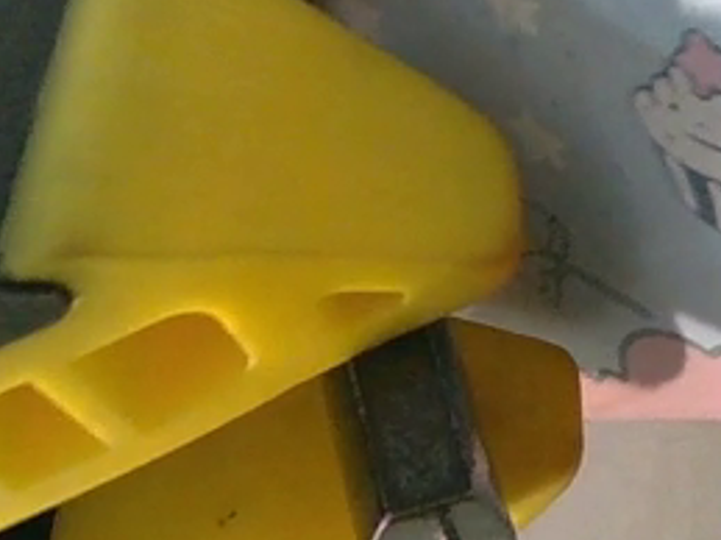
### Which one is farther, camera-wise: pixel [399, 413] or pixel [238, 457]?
Pixel [238, 457] is farther.

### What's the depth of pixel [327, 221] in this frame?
The depth is 0.078 meters.

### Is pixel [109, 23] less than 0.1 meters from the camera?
yes

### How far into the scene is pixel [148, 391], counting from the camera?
0.081 meters or so.

